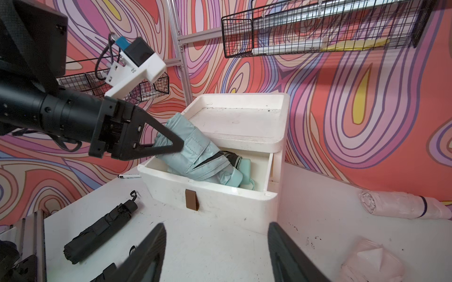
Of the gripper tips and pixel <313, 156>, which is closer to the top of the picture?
Pixel <313, 156>.
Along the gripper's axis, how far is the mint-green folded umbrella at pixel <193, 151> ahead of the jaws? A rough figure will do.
6 inches.
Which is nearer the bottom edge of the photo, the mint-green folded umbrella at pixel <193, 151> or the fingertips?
The fingertips.
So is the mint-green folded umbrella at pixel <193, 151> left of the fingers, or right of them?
Left.
